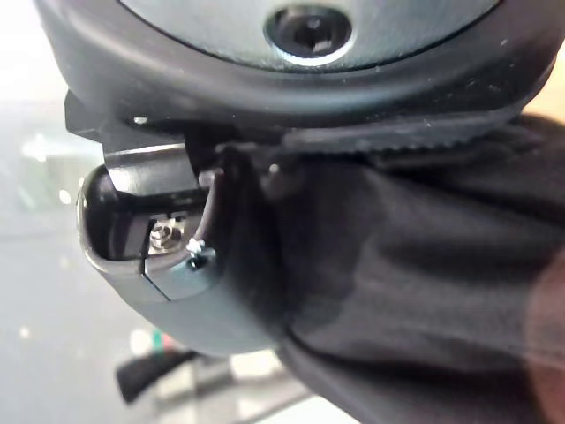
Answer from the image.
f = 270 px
Question: distance from camera to the spot at pixel (207,57), in centimetres?
Answer: Around 4.8 cm

Question: Find the distance between the spot at pixel (233,299) and the camera. (in centimetres)
Answer: Around 7.4 cm

Question: Find the depth of the spot at pixel (478,367). (in centimetres)
Answer: Around 7.7 cm

Question: How far off is the spot at pixel (160,235) from whoever took this picture, in centimetres?
Answer: Around 6.4 cm

Question: Tell me the distance from the viewpoint to the spot at pixel (124,155). (in centimetres)
Answer: Around 6.1 cm

